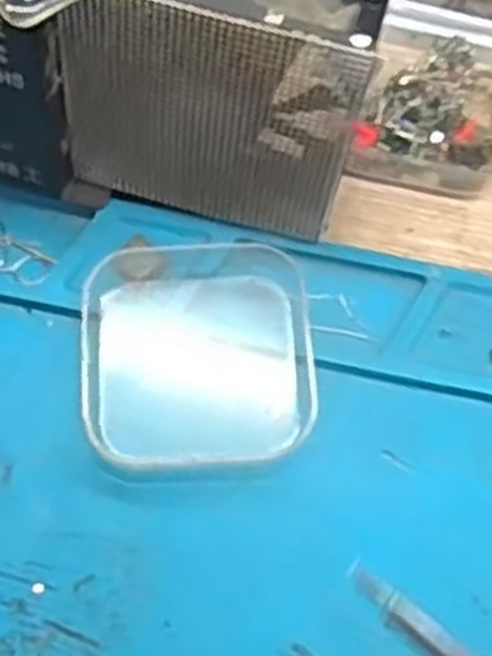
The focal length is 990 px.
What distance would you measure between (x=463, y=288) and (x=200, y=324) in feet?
0.265

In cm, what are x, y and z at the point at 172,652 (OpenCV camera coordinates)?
(-1.8, 8.1, 24.8)

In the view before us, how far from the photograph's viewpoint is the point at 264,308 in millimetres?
292

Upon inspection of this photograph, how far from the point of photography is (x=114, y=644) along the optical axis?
24.9cm

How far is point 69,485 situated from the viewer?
26.6cm

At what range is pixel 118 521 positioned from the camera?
262mm

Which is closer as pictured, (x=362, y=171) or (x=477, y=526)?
(x=477, y=526)

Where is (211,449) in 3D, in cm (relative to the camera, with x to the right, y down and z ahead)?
(-1.0, 3.3, 27.3)

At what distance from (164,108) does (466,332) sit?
11.0cm

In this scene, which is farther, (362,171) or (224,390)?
(362,171)

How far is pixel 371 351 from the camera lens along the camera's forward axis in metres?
0.291

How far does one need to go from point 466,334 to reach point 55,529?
0.430 feet

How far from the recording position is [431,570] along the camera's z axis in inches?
10.35

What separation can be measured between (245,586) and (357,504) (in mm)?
38

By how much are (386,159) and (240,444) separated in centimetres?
11.1

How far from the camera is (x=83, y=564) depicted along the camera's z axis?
0.845 feet

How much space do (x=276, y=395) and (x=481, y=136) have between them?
0.122 m

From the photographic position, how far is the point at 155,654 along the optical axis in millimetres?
248

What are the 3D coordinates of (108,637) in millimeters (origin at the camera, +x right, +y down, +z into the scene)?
(-35, 78, 250)

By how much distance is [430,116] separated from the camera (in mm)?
321
